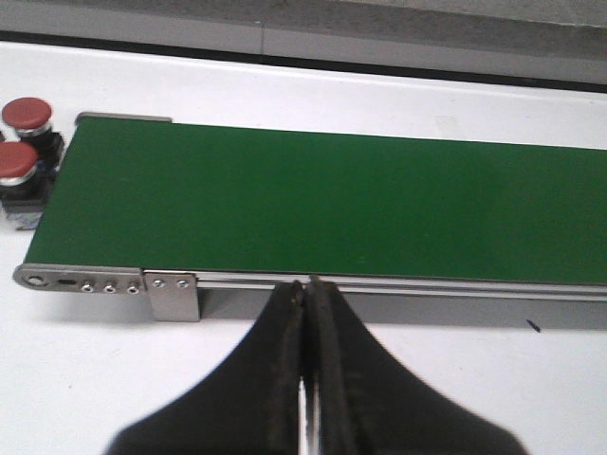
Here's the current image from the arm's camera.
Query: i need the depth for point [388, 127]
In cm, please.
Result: Depth: 54.3cm.
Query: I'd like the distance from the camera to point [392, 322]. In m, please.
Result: About 0.383m.
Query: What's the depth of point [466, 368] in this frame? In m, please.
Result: That's 0.364m.
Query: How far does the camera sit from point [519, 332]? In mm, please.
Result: Approximately 390mm.
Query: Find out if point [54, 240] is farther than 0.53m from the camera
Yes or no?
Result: no
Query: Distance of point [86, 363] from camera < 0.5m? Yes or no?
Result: yes
